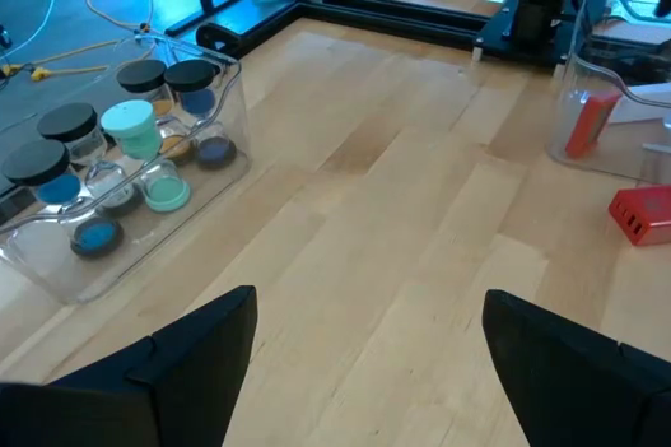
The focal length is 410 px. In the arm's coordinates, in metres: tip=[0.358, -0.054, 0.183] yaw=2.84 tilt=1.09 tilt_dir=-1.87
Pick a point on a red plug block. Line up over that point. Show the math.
Red plug block: pixel (661, 214)
Going straight down, the gripper lands: below the picture
Offset right in the picture ≈ 0.257 m
Offset up in the picture ≈ 0.175 m
Picture right, in the arm's axes = (cos(yaw), sin(yaw)) = (cos(2.84), sin(2.84)) = (-0.955, 0.297)
Picture up, in the arm's axes = (-sin(yaw), cos(yaw)) = (-0.297, -0.955)
Move = offset right * picture right + offset up * picture up = 0.257 * (-0.955, 0.297) + 0.175 * (-0.297, -0.955) = (-0.297, -0.091) m
Target = tip + move = (0.358, -0.054) + (-0.297, -0.091) = (0.061, -0.145) m
Length of the move = sqrt((-0.297)^2 + (-0.091)^2) = 0.311 m
Lined up before moving (within 0.02 m)? 0.311 >= 0.02, so no
